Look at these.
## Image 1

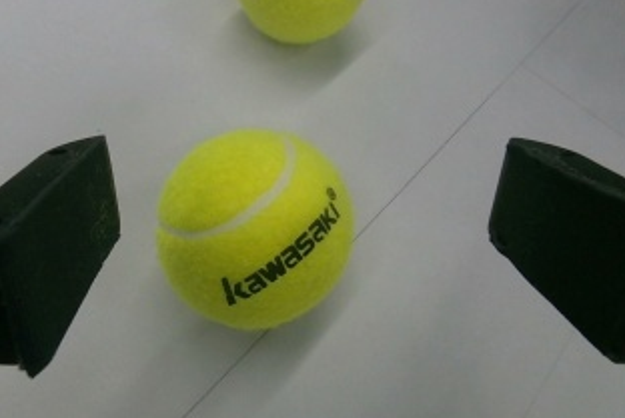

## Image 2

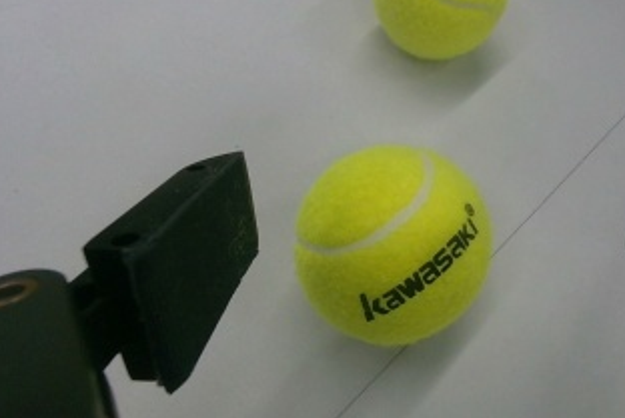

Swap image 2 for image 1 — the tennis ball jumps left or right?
left

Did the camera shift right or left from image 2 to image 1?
right

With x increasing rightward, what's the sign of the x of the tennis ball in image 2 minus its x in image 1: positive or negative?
positive

